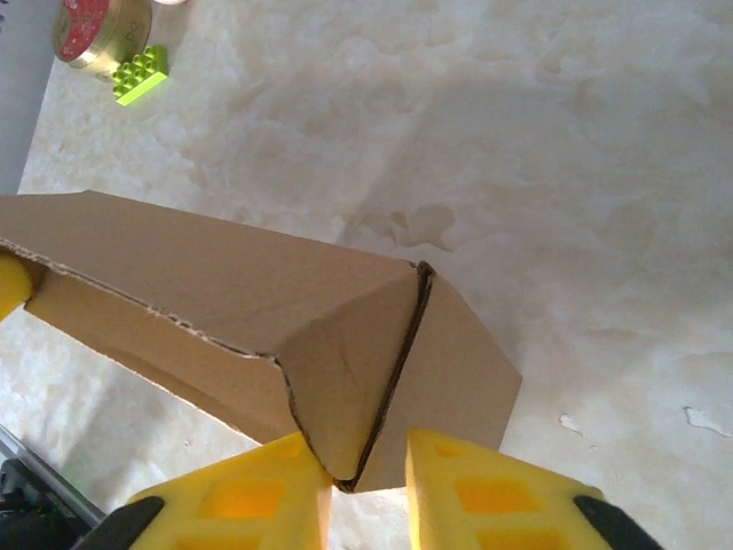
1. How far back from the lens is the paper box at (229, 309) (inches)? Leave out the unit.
3.2
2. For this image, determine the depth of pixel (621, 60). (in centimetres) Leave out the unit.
22.4
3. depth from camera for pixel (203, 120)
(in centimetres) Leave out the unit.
37.5
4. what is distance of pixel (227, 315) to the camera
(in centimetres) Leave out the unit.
7.9
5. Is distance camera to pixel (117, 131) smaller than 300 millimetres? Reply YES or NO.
NO
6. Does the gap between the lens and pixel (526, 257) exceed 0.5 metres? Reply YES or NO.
NO
